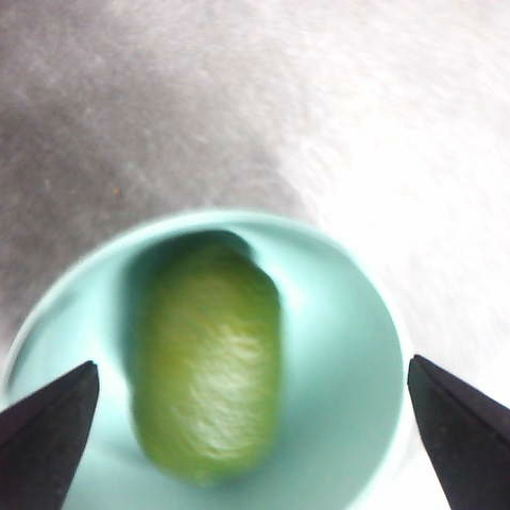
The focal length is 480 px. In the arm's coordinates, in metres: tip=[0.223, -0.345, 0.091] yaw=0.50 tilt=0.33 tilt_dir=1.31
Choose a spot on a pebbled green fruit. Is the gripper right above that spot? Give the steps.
Pebbled green fruit: at (206, 367)
Where the gripper would land: (242, 345)
Gap right in the image ≈ -0.011 m
Gap up in the image ≈ -0.007 m
Image right, in the arm's axes = (cos(yaw), sin(yaw)) = (cos(0.50), sin(0.50)) = (0.878, 0.479)
Image up, in the arm's axes = (-sin(yaw), cos(yaw)) = (-0.479, 0.878)
Move = gap right × image right + gap up × image up = -0.011 × (0.878, 0.479) + (-0.007) × (-0.479, 0.878) = (-0.006, -0.011) m
Goal = tip + move = (0.223, -0.345) + (-0.006, -0.011) = (0.217, -0.356) m
Length of the move = √((-0.006)² + (-0.011)²) = 0.013 m
Lined up (within 0.02 m)? 0.013 < 0.02, so yes
